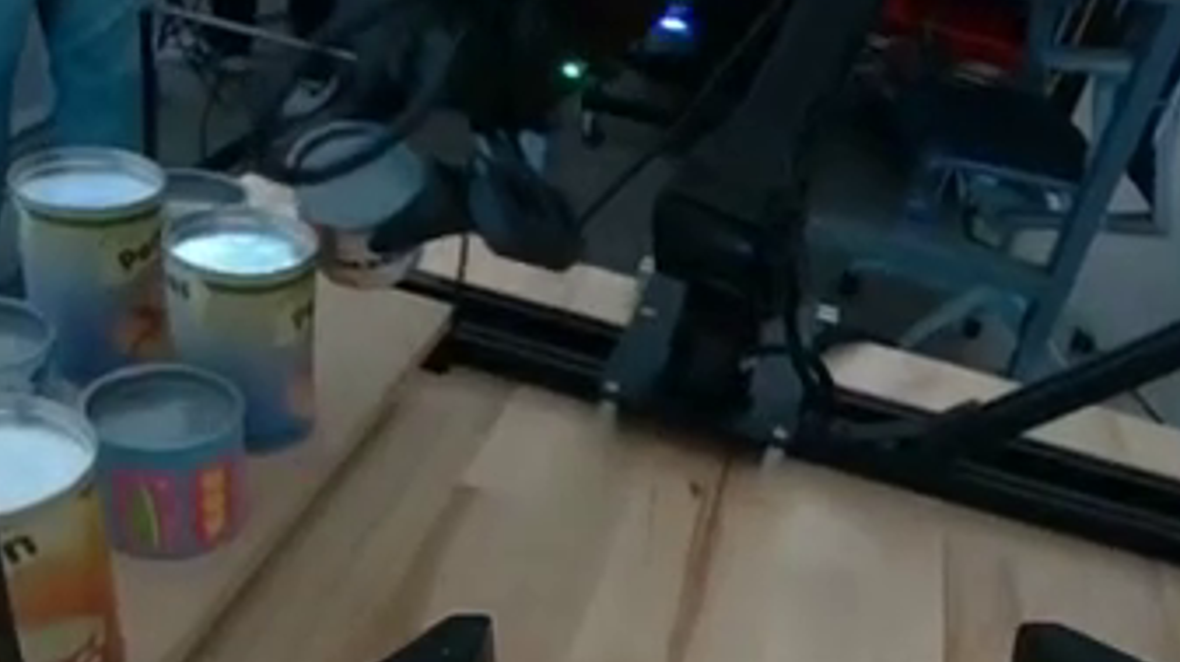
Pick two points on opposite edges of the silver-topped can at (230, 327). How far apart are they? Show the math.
Real span: about 6.4 cm
Edges: (169, 327), (313, 327)
Span in pixels = 313 - 169 = 144 px
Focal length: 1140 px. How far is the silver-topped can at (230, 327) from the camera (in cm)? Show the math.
Distance = focal length * real span / span in pixels = 1140 * 6.4 / 144 = 50.7 cm
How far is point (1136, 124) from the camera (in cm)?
235.9
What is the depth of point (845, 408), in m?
0.775
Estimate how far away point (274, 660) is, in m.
0.511
